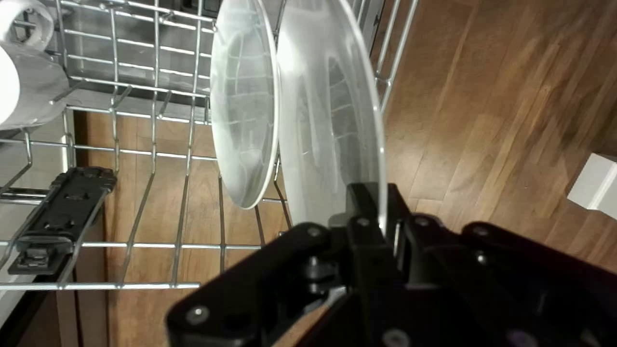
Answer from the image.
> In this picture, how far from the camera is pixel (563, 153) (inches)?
53.4 inches
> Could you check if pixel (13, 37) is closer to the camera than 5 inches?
No
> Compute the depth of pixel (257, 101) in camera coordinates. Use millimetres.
301 millimetres
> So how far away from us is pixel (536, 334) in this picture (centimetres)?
7.0 centimetres
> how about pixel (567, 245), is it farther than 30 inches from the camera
Yes
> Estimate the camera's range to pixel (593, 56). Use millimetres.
1199 millimetres
